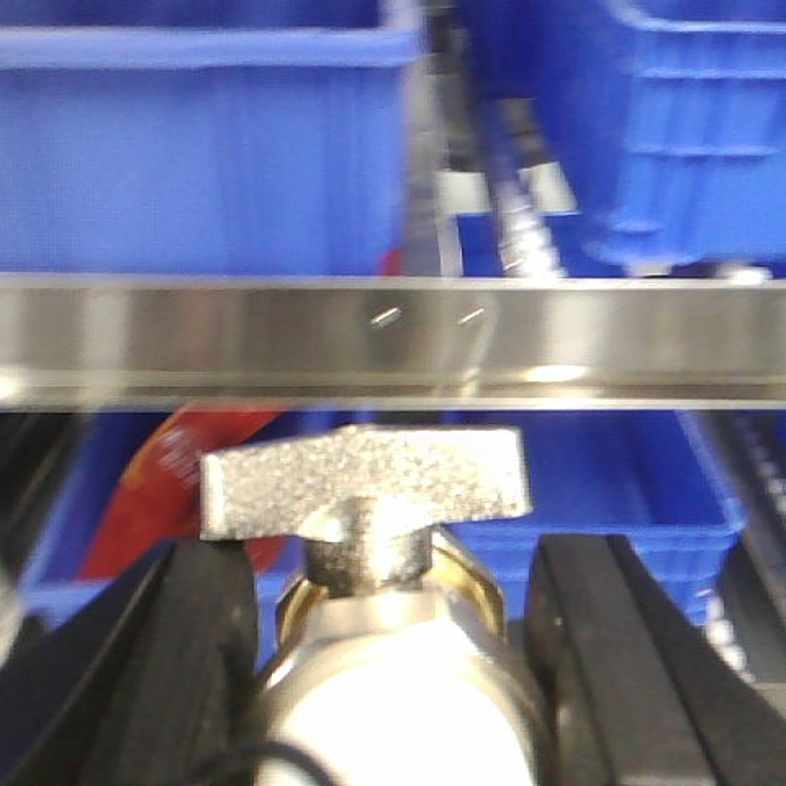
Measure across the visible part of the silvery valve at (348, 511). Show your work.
Physical span ≈ 4.7 cm
Edges: (201, 532), (525, 486)
Span in pixels = √((525 − 201)² + (532 − 486)²) = 327 px
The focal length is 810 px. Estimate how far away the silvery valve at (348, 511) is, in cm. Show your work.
Distance from the camera = focal length × physical span / span in pixels = 810 × 4.7 / 327 = 11.6 cm
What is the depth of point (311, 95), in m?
0.47
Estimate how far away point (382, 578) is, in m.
0.11
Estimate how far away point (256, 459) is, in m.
0.12
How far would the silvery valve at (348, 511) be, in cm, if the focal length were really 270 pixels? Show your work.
Distance from the camera = focal length × physical span / span in pixels = 270 × 4.7 / 327 = 3.9 cm
